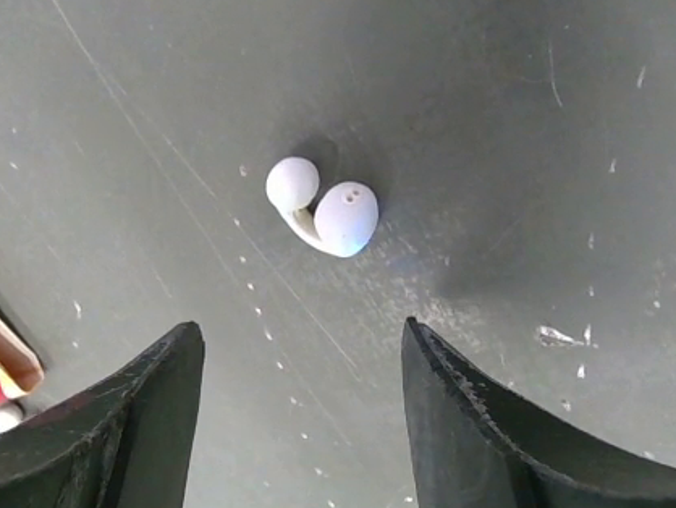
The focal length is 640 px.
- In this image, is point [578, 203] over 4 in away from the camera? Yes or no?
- Yes.
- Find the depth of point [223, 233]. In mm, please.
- Roughly 177 mm.
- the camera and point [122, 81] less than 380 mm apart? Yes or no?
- Yes.
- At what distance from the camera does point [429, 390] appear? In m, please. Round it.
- Roughly 0.11 m.
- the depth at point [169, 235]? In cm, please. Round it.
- Roughly 19 cm.
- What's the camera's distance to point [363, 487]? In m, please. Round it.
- Roughly 0.21 m.
